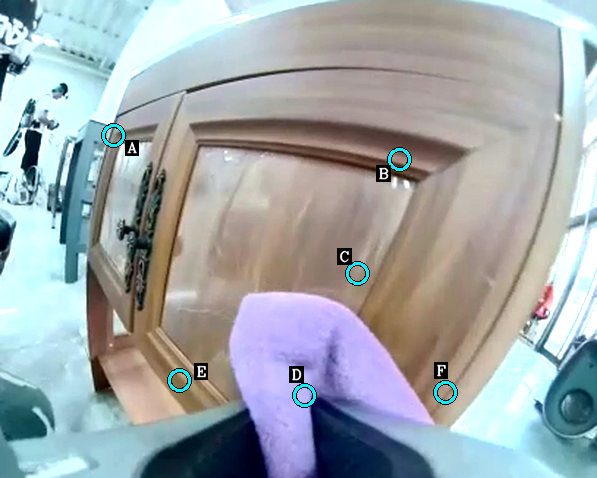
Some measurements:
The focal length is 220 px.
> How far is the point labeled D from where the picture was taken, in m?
0.072 metres or so.
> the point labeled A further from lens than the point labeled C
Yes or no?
yes
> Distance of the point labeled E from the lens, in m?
About 0.154 metres from the camera.
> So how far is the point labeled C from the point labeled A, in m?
That's roughly 0.473 metres.
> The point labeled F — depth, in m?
Roughly 0.066 metres.
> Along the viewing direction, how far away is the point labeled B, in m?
Its depth is about 0.091 metres.
